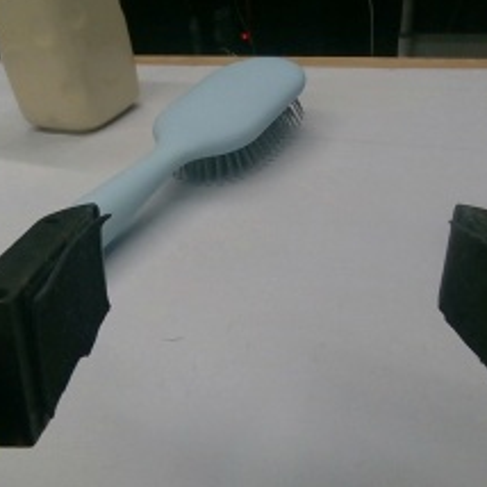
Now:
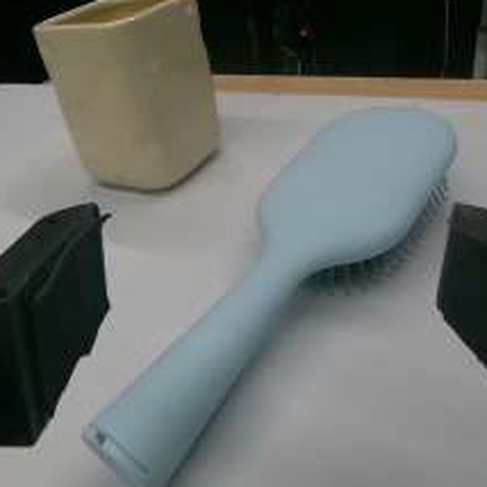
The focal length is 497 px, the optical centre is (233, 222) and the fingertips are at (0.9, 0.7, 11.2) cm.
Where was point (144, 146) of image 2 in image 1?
[71, 91]
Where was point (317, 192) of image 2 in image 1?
[196, 110]
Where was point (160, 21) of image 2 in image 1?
out of view
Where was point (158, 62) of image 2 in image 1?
[82, 21]
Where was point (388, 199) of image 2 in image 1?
[246, 110]
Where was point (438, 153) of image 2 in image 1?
[289, 83]
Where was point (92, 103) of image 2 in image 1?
[27, 54]
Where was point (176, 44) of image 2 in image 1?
[96, 8]
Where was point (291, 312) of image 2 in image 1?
[174, 197]
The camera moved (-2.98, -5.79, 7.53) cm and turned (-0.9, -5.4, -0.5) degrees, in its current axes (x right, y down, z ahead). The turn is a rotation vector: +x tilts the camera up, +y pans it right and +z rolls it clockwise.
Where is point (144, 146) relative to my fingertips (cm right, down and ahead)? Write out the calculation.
In image 1: (71, 91)
Lens distortion: small
With the camera's turn undone = (71, 91) rotated by (0.9, 5.4, 0.5) degrees = (122, 85)
Parallax in y = 85 − 146 = -61 px
Pixels from centre = 85 − 222 = -137 px
Depth = (focal length × move down − pixels from centre × move ahead) / parallax = (497 × (-5.79) − (-137) × 7.53) / (-61) = (-2877.63 − (-1031.61)) / (-61) = -1846.02 / (-61) = 30.3 cm
Right of the camera = (x − centre x) × depth / focal length = (144 − 233) × 30.3 / 497 = -5.4 cm
Down from the camera = (y − centre y) × depth / focal length = (146 − 222) × 30.3 / 497 = -4.6 cm
Offset = (right, down, depth) − fingertips = (-5.4, -4.6, 30.3) − (0.9, 0.7, 11.2) = (-6.3, -5.3, 19.1) cm
Between the fingers? no
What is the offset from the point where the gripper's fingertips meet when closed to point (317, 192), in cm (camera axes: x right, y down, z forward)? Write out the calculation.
In image 1: (196, 110)
Lens distortion: small
With the camera's turn undone = (196, 110) rotated by (0.9, 5.4, 0.5) degrees = (244, 102)
Parallax in y = 102 − 192 = -90 px
Pixels from centre = 102 − 222 = -120 px
Depth = (focal length × move down − pixels from centre × move ahead) / parallax = (497 × (-5.79) − (-120) × 7.53) / (-90) = (-2877.63 − (-903.6)) / (-90) = -1974.03 / (-90) = 21.9 cm
Right of the camera = (x − centre x) × depth / focal length = (317 − 233) × 21.9 / 497 = 3.7 cm
Down from the camera = (y − centre y) × depth / focal length = (192 − 222) × 21.9 / 497 = -1.3 cm
Offset = (right, down, depth) − fingertips = (3.7, -1.3, 21.9) − (0.9, 0.7, 11.2) = (2.8, -2.0, 10.7) cm
Between the fingers? no
